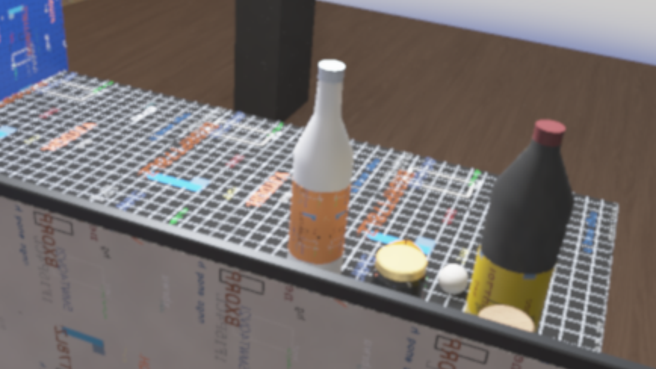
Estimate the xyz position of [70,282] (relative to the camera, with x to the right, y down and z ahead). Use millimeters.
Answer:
(-140, 54, 419)

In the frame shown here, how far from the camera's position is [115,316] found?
0.417 meters

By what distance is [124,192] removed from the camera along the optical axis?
1.218 m

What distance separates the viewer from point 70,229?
1.314 feet

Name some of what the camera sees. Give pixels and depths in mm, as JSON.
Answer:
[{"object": "ball", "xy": [454, 279], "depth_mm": 1027}, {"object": "bottle", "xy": [523, 229], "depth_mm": 805}]

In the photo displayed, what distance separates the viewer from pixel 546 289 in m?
0.856

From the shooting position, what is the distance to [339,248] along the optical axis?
1.023m

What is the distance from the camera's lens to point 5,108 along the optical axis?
145.5cm

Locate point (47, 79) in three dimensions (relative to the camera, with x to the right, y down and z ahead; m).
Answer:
(-0.569, -0.211, 1.591)

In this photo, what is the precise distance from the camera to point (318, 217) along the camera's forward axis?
3.220ft

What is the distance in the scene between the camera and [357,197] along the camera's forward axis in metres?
1.267

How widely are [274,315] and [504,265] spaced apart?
51.0 centimetres
